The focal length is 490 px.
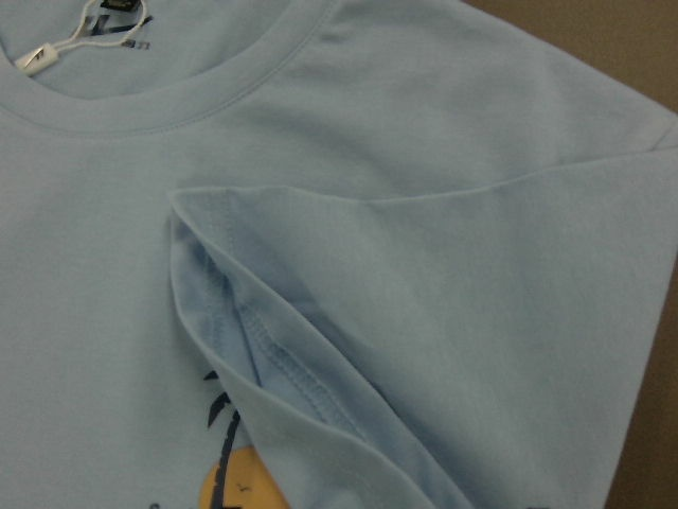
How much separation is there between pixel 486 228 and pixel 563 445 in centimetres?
7.8

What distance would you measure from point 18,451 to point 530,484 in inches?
6.93

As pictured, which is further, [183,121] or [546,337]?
[183,121]

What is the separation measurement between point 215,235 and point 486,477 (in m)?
0.13

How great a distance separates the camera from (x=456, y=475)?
0.16 m

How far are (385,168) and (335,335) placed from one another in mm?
68

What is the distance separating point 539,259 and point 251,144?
0.395 ft

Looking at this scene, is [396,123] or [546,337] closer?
[546,337]

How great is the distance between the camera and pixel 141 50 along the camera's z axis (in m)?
0.22

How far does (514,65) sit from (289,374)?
15.1cm

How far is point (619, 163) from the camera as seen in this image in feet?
0.61

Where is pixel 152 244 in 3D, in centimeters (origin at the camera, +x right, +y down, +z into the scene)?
(-7.4, -0.3, 19.2)

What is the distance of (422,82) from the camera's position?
20.1cm

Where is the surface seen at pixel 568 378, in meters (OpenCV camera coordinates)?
(0.078, 0.043, 0.167)

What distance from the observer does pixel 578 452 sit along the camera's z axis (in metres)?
0.16

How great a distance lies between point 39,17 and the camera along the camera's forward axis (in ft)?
0.74

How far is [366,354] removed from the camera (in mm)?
169

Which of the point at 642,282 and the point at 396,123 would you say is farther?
the point at 396,123

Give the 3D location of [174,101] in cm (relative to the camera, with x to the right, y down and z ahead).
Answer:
(-7.0, -6.4, 20.7)

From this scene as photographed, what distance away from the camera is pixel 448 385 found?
16.3cm

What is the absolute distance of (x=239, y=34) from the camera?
214 millimetres
